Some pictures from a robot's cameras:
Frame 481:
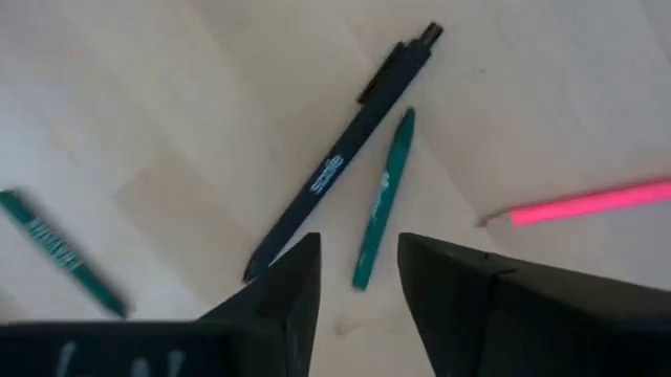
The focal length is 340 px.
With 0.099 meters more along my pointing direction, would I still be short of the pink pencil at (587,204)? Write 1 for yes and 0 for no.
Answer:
0
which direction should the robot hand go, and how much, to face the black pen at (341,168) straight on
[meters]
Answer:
0.007 meters left / 0.010 meters up.
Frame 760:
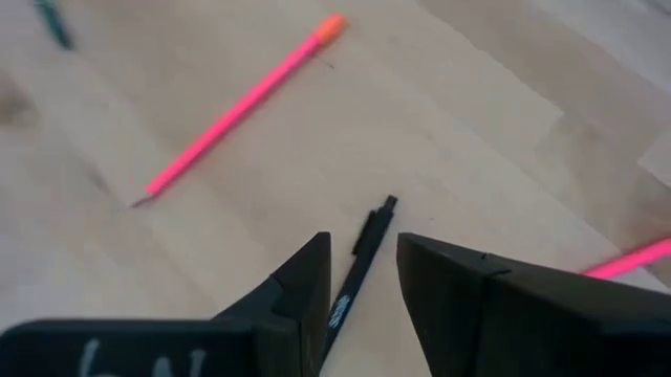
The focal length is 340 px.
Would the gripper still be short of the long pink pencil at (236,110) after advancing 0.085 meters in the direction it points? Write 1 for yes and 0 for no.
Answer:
1
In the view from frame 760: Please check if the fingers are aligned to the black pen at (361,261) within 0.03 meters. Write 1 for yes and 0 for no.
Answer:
0
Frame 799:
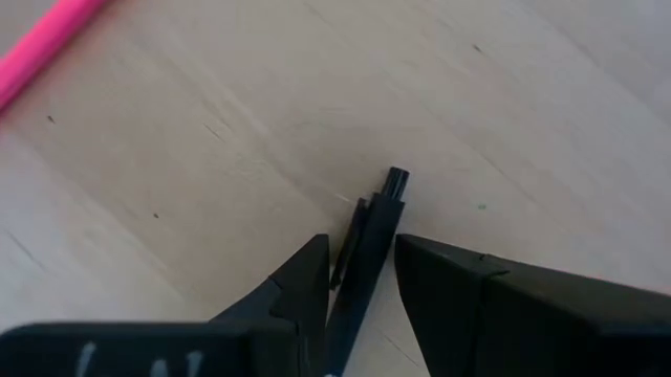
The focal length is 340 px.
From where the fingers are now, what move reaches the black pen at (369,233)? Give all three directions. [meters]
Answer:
0.001 meters right / 0.005 meters up / 0.000 meters forward.
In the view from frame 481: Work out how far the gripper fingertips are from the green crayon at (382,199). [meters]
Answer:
About 0.054 meters.
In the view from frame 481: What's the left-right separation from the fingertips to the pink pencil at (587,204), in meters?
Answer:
0.105 meters right.
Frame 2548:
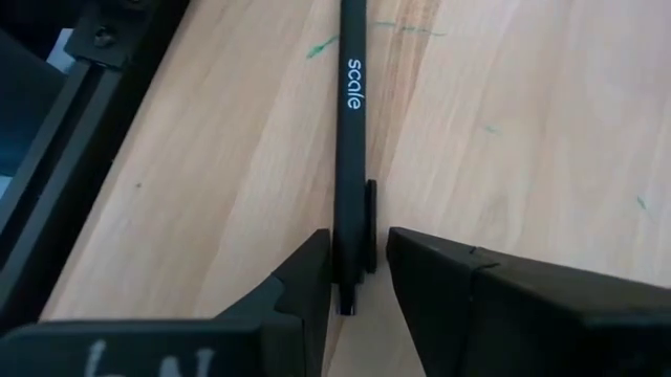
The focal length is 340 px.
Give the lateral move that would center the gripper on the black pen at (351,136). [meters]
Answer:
0.005 meters left.
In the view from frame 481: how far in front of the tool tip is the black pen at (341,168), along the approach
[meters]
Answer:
About 0.054 meters.
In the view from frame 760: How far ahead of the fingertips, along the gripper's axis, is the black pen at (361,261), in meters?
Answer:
About 0.083 meters.
